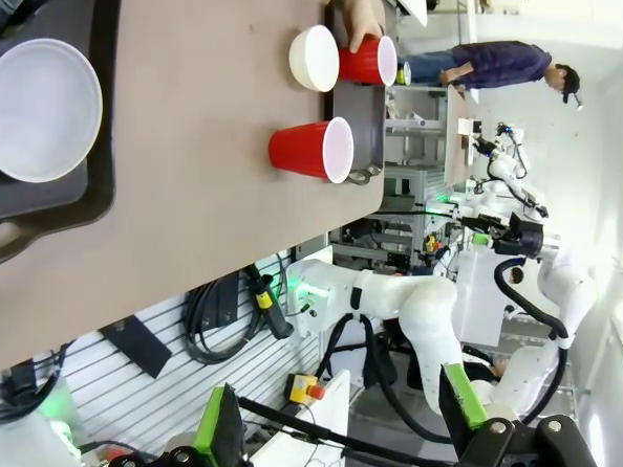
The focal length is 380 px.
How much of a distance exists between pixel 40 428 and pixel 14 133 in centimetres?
39.9

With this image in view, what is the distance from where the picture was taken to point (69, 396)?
1.529 ft

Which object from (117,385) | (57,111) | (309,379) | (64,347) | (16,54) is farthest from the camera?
(309,379)

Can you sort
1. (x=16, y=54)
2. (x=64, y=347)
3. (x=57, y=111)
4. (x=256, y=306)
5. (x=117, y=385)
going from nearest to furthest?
(x=16, y=54)
(x=57, y=111)
(x=64, y=347)
(x=117, y=385)
(x=256, y=306)

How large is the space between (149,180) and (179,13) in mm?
219

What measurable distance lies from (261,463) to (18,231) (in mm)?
758

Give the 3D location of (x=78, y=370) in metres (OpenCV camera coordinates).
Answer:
(-0.355, 0.206, 0.477)

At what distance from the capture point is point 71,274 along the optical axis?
33.8 centimetres

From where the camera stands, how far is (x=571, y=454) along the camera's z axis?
2.91 inches

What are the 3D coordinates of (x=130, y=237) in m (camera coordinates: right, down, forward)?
(-0.211, 0.003, 0.410)

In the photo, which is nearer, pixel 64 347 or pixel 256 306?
pixel 64 347

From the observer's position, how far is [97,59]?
0.298 m

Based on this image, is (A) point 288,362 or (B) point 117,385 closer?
(B) point 117,385

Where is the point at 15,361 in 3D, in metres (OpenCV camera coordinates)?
(-0.287, 0.123, 0.274)

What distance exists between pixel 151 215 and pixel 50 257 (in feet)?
0.483

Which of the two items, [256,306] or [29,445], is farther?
[256,306]

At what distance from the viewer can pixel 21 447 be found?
12.28 inches

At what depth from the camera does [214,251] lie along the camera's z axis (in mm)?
549

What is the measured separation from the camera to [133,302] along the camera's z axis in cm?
42.4

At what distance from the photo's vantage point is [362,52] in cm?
67.3

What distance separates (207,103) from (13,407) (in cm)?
49.4

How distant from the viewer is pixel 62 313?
0.329 meters

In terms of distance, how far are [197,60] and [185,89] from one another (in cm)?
4.8
